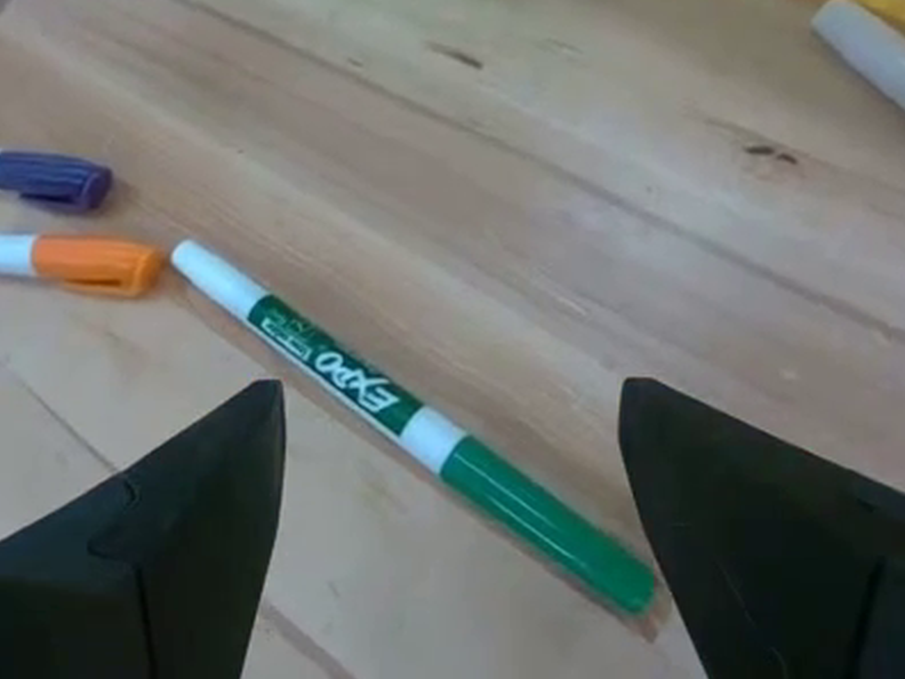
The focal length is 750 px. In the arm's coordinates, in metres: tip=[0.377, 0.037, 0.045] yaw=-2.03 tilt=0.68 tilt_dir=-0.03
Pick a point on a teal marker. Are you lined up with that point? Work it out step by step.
Teal marker: pixel (467, 465)
Spot straight below the gripper: (514, 421)
Offset right in the image ≈ -0.009 m
Offset up in the image ≈ -0.010 m
Image right, in the arm's axes = (cos(yaw), sin(yaw)) = (cos(-2.03), sin(-2.03)) = (-0.443, -0.896)
Image up, in the arm's axes = (-sin(yaw), cos(yaw)) = (0.896, -0.443)
Move = offset right * image right + offset up * image up = -0.009 * (-0.443, -0.896) + (-0.010) * (0.896, -0.443) = (-0.005, 0.012) m
Target = tip + move = (0.377, 0.037) + (-0.005, 0.012) = (0.372, 0.049) m
Distance to move = sqrt((-0.005)^2 + 0.012^2) = 0.013 m
Lined up (within 0.02 m)? 0.013 < 0.02, so yes
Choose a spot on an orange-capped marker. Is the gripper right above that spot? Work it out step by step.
Orange-capped marker: pixel (97, 264)
Spot straight below the gripper: (514, 421)
Offset right in the image ≈ -0.108 m
Offset up in the image ≈ 0.043 m
Image right, in the arm's axes = (cos(yaw), sin(yaw)) = (cos(-2.03), sin(-2.03)) = (-0.443, -0.896)
Image up, in the arm's axes = (-sin(yaw), cos(yaw)) = (0.896, -0.443)
Move = offset right * image right + offset up * image up = -0.108 * (-0.443, -0.896) + 0.043 * (0.896, -0.443) = (0.086, 0.078) m
Target = tip + move = (0.377, 0.037) + (0.086, 0.078) = (0.463, 0.115) m
Distance to move = sqrt(0.086^2 + 0.078^2) = 0.116 m
Lined up (within 0.02 m)? 0.116 >= 0.02, so no
